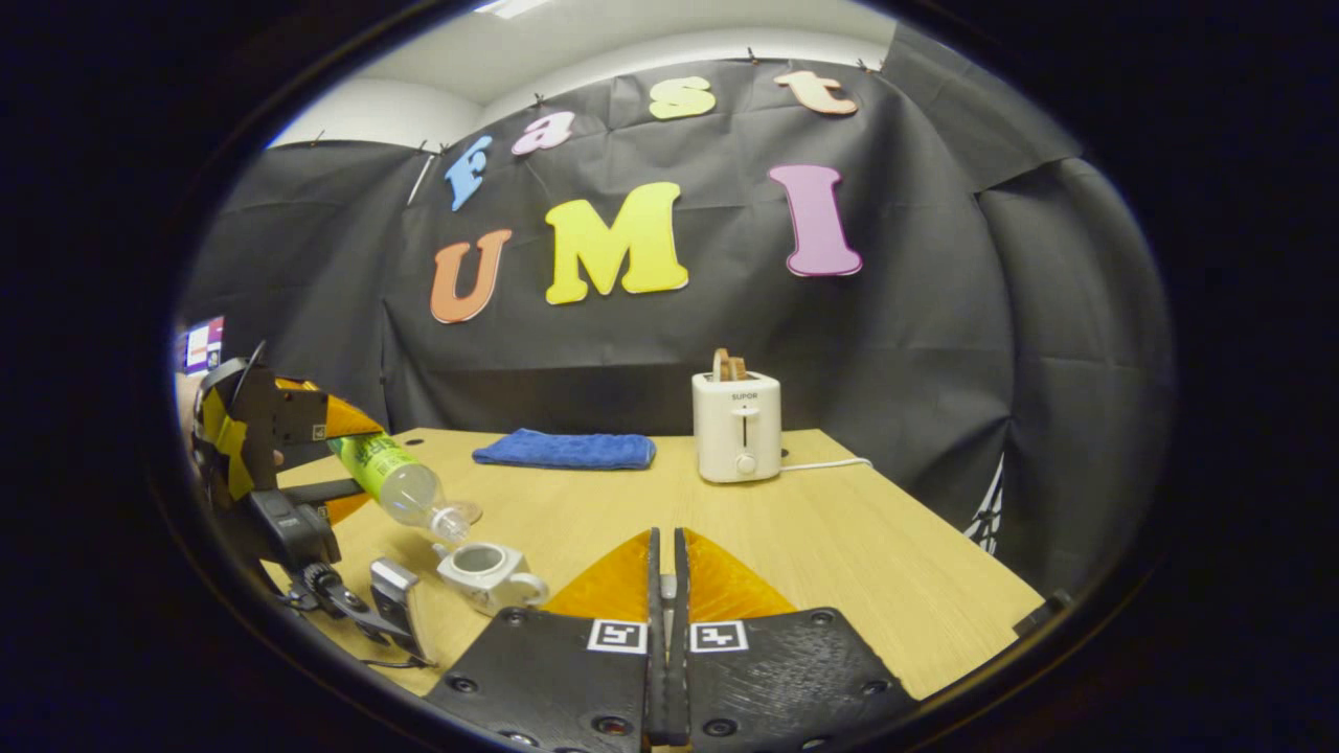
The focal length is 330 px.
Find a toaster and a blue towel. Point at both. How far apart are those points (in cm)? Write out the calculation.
Toaster: pixel (736, 406), depth ≈ 44.7 cm
Blue towel: pixel (527, 448), depth ≈ 60.5 cm
Offset in the image plane ≈ 39.0 cm
Depth offset = 60.5 - 44.7 = 15.8 cm
Distance = sqrt(offset in the image plane^2 + depth offset^2) = sqrt(39.0^2 + 15.8^2) = 42.1 cm
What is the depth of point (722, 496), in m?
0.427
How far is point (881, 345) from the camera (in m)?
0.588
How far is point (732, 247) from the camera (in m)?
0.637
